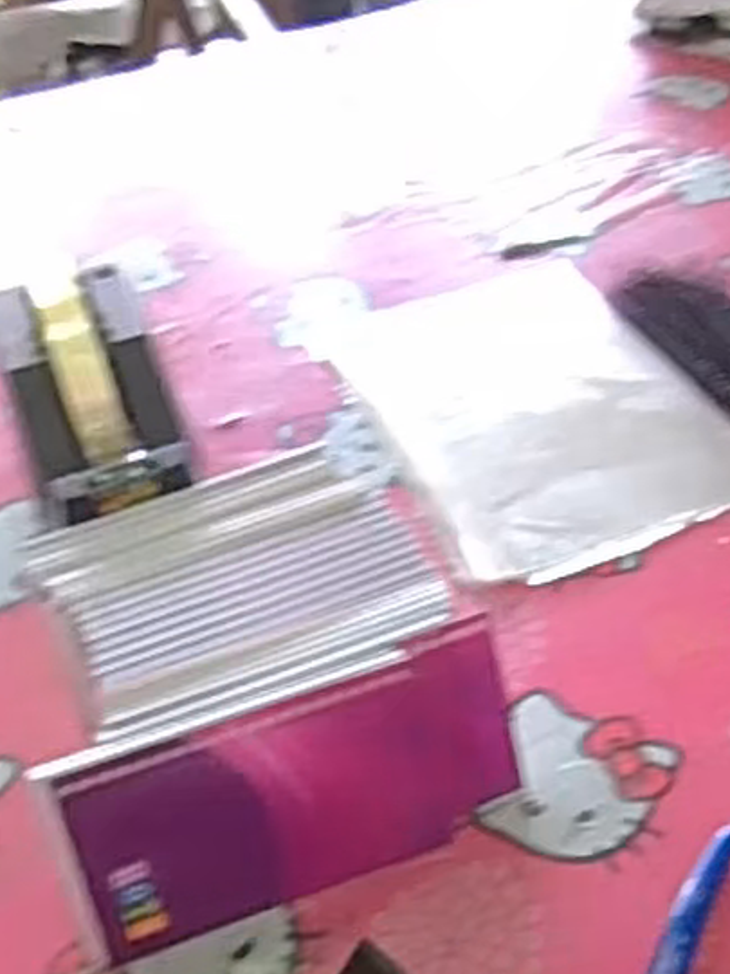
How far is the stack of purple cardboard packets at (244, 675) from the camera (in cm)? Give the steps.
Opposite edges: (31, 783), (486, 618)
True span ≈ 19.4 cm
Apparent span = sqrt((486 - 31)^2 + (783 - 618)^2) = 484 px
Focal length ≈ 1240 px
Distance = focal length * true span / apparent span = 1240 * 19.4 / 484 = 49.7 cm
